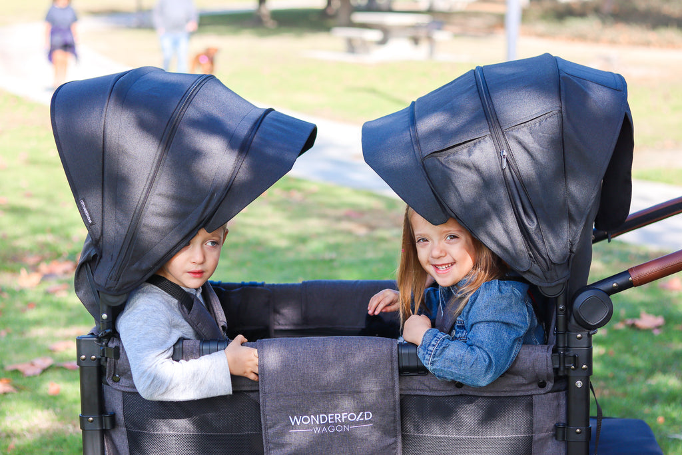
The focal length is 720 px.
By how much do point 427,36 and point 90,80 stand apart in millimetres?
15821

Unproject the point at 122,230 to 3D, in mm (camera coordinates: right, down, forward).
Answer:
(-664, 10, 2172)

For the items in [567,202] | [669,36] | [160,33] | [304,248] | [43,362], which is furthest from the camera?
[669,36]

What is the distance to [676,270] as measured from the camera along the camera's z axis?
2.13 m

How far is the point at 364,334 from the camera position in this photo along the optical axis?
122 inches

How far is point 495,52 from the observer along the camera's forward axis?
19.1 meters

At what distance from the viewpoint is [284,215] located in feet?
21.4

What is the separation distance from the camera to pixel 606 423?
3.13 metres

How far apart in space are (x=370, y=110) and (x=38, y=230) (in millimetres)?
6283

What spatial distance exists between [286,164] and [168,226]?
42cm

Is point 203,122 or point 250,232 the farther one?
point 250,232

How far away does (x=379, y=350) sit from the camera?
212cm

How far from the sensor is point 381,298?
293 cm

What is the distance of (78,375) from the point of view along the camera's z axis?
12.7ft

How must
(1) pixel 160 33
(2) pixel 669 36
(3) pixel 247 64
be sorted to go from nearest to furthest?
(1) pixel 160 33 < (3) pixel 247 64 < (2) pixel 669 36

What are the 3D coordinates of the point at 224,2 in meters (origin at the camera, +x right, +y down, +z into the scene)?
(-6.97, -13.50, 42.88)

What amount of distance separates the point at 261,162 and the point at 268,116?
10.6 inches

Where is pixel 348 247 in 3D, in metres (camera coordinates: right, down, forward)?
(0.06, 0.16, 5.69)

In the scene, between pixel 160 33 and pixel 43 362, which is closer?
pixel 43 362

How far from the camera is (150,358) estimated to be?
210cm

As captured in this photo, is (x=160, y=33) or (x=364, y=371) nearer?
(x=364, y=371)

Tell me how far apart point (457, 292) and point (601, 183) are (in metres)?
0.61

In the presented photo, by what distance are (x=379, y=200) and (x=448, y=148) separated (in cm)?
469
